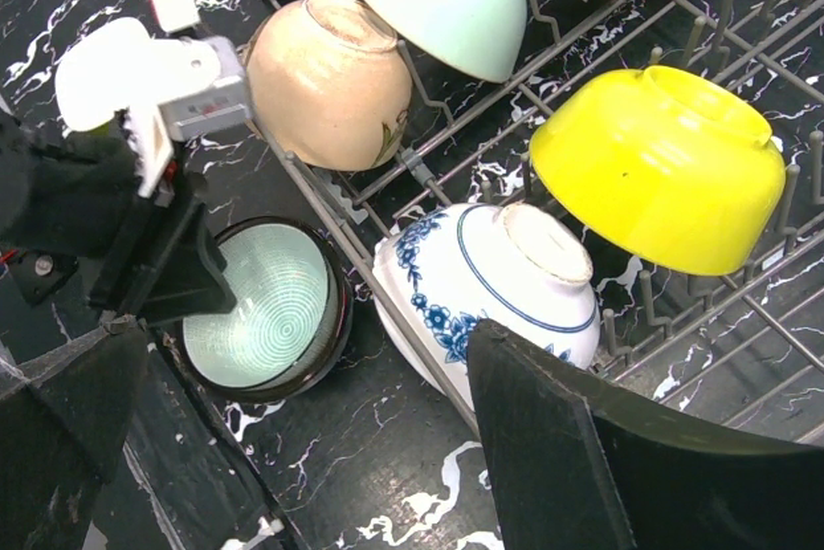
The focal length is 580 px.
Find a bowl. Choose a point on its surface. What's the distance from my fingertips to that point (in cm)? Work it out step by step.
Where the fingertips would meet: at (301, 331), depth: about 14.9 cm
Bowl: at (656, 161), depth: about 23.2 cm
Ahead = object depth - fingertip depth = 23.2 - 14.9 = 8.3 cm
Right of the fingertips: about 14.0 cm
Down from the fingertips: about -5.9 cm
Straight-line distance = sqrt(ahead^2 + right^2 + down^2) = sqrt(8.3^2 + 14.0^2 + (-5.9)^2) = 17.3 cm
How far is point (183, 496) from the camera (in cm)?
42.5
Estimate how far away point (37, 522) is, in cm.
9.4
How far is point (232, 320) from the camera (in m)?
0.382
